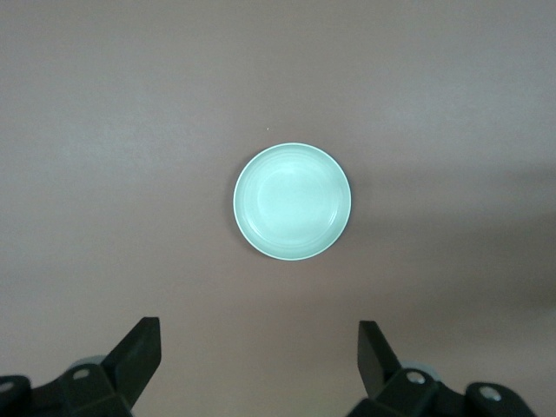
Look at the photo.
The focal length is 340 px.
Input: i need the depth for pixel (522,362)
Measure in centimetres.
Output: 57.6 centimetres
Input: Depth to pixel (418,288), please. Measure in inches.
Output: 21.9 inches
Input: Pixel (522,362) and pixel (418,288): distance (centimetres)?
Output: 23.1 centimetres
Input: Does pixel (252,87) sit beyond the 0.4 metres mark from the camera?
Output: Yes
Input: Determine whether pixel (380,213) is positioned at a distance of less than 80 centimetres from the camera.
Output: Yes
